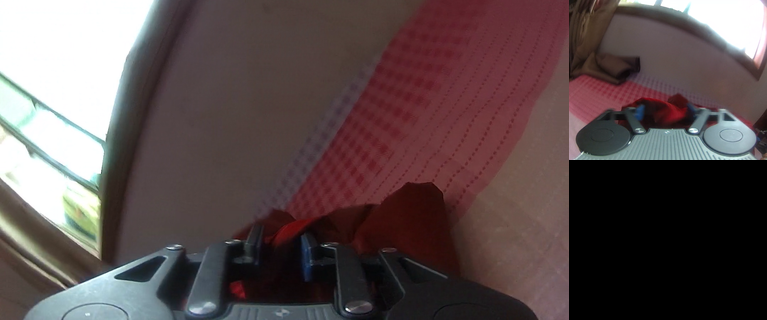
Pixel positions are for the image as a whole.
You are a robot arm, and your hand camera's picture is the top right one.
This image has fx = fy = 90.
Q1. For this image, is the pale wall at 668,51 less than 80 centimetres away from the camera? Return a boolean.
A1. true

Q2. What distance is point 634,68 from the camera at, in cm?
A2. Depth: 45.0 centimetres.

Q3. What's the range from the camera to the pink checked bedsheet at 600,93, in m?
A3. Maybe 0.274 metres.

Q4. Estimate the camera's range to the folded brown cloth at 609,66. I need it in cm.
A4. The depth is 35.8 centimetres.

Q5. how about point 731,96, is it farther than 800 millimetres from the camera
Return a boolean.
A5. false

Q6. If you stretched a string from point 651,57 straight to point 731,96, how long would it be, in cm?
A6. I'd say 54.6 centimetres.

